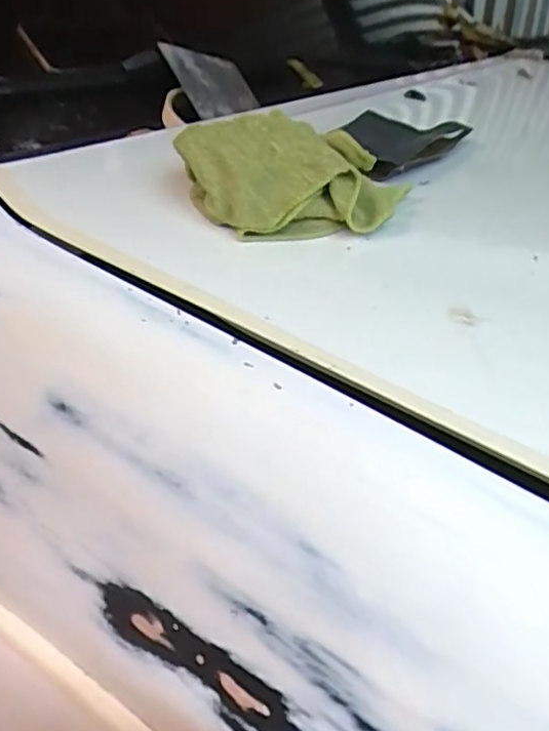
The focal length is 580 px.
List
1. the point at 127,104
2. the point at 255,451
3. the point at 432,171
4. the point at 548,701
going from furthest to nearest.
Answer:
the point at 127,104, the point at 432,171, the point at 255,451, the point at 548,701

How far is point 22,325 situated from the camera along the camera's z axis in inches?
14.64

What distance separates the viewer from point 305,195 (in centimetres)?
37.0

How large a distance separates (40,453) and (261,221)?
0.202 metres

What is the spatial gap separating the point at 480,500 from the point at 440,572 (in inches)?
1.39

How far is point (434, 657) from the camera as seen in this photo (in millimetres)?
245

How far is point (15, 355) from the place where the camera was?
1.226 feet

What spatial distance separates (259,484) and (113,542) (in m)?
0.110

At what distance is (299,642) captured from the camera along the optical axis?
27.7 cm

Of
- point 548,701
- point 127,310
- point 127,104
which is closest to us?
point 548,701

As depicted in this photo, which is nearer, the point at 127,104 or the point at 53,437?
the point at 53,437

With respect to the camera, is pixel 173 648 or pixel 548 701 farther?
pixel 173 648

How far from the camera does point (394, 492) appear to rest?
265 mm

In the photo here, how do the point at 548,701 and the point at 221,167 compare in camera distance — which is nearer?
the point at 548,701

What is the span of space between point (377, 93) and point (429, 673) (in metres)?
0.628

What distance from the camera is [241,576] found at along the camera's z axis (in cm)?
29.1

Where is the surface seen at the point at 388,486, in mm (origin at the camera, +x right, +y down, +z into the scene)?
(52, 55, 267)

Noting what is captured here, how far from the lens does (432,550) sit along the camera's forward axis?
25.2 cm

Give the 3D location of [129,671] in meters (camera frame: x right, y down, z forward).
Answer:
(-0.086, 0.182, 0.344)

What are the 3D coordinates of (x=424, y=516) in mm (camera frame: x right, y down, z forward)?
(66, 67, 257)

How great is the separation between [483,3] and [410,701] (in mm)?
2133

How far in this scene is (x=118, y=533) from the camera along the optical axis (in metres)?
0.337

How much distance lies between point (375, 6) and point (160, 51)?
1.545 metres
